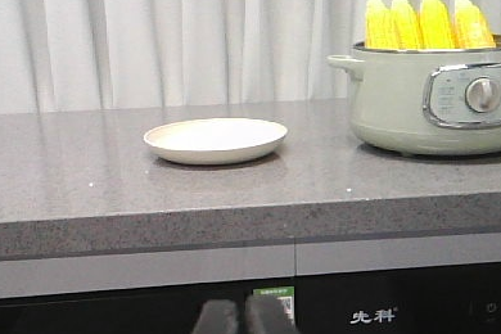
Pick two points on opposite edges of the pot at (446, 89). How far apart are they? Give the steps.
Real size ~ 12.3 cm
Endpoints: (444, 51), (450, 155)
Size in pixels = sqrt((450 - 444)**2 + (155 - 51)**2) = 104 px
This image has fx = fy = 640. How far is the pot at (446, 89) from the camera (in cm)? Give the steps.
Depth = focal length * real size / size in pixels = 640 * 12.3 / 104 = 75.7 cm
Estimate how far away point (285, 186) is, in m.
0.717
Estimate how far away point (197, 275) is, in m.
0.688
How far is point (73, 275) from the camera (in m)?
0.675
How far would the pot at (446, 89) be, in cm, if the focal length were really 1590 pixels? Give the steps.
Depth = focal length * real size / size in pixels = 1590 * 12.3 / 104 = 188.0 cm
